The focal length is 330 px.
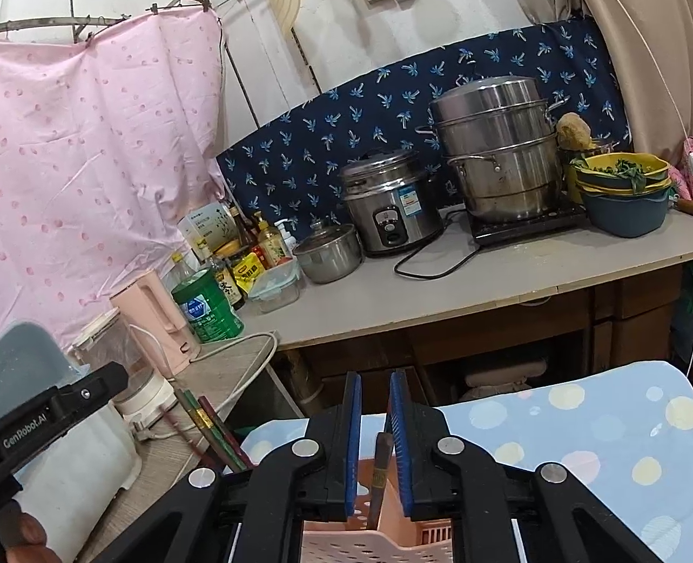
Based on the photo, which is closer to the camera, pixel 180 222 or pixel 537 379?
pixel 537 379

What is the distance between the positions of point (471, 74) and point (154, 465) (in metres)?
1.226

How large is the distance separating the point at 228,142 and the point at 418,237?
908 mm

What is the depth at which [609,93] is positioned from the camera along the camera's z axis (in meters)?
0.632

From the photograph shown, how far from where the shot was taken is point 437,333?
27.46 inches

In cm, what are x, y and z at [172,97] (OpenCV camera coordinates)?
(-61.0, -63.8, 91.5)

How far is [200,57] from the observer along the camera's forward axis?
0.979m

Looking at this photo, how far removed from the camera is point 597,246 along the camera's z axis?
53.6 centimetres

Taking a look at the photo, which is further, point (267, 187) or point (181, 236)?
point (267, 187)

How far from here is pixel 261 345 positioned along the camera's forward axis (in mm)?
664

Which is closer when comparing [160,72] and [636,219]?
[636,219]

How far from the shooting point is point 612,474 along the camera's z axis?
0.210 m

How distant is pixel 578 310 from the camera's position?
601 mm

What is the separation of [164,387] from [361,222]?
63.2 centimetres

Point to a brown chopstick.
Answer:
(379, 477)

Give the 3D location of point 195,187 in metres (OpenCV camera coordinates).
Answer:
(-0.553, -0.348, 1.105)

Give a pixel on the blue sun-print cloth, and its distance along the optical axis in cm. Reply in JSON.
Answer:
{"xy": [641, 455], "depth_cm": 20.4}

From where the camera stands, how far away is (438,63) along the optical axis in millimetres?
842

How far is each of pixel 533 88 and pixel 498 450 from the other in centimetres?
69.9
